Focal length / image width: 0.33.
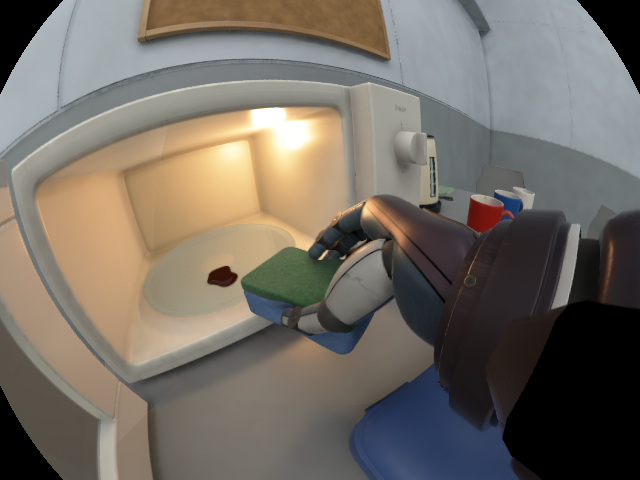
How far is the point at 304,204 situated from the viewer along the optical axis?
33.1 cm

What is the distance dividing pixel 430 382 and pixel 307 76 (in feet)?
2.37

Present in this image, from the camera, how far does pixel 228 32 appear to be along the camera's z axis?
0.33 metres

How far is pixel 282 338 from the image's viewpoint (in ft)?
0.77

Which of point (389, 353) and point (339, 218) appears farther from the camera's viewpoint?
point (389, 353)

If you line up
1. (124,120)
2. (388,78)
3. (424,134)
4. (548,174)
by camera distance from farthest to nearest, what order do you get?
(548,174)
(388,78)
(424,134)
(124,120)

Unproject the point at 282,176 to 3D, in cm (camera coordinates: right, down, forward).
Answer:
(-6.7, -11.3, 36.1)

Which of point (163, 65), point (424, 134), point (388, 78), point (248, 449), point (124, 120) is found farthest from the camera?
point (388, 78)

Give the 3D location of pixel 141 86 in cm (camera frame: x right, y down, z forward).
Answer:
(-41.4, -35.6, 27.0)

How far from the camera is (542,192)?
63.72 inches

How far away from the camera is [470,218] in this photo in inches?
14.33

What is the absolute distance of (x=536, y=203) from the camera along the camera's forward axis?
1.74m

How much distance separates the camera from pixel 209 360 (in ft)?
0.66

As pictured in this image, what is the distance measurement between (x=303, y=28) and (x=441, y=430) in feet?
2.69

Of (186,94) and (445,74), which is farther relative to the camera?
(445,74)

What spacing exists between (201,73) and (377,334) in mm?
641

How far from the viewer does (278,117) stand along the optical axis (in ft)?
0.73

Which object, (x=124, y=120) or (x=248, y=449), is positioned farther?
(x=248, y=449)

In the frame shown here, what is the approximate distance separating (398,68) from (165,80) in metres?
0.92

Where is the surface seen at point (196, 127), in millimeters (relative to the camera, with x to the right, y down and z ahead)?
(-120, -110, 162)

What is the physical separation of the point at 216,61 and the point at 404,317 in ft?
2.07

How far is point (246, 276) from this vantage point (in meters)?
0.16

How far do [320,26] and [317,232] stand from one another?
0.69 meters
